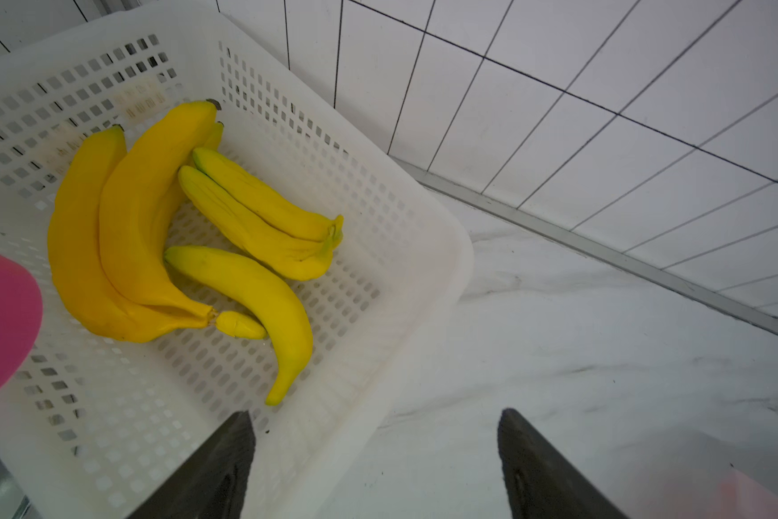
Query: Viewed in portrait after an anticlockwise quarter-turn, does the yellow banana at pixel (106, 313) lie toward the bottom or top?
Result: bottom
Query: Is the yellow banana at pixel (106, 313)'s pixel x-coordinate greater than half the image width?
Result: no
